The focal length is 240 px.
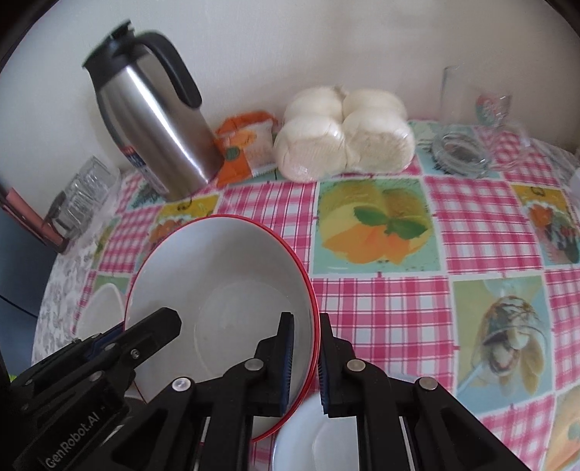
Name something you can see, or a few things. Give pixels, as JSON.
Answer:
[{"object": "glass jar", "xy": [458, 151]}, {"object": "tall glass", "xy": [454, 90]}]

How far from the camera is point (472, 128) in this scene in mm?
192

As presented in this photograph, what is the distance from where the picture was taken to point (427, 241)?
0.187 meters

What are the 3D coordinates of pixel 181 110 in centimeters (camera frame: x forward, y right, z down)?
(25.2, -14.1, -16.5)

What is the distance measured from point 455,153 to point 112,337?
35.6cm

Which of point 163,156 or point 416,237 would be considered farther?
point 163,156

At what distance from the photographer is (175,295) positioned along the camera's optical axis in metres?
0.136

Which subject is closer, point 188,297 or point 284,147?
point 188,297

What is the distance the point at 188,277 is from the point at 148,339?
0.052 metres

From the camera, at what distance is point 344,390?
0.062 meters

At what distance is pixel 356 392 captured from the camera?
60 millimetres

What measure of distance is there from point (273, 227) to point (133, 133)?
0.724 ft

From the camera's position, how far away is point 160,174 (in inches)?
11.24

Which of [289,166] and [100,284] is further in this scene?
[100,284]

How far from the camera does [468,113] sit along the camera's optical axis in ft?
0.556

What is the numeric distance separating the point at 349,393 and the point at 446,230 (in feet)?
0.616

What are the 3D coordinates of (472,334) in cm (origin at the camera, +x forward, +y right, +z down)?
(13.2, 14.3, 7.4)

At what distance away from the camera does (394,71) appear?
271 millimetres
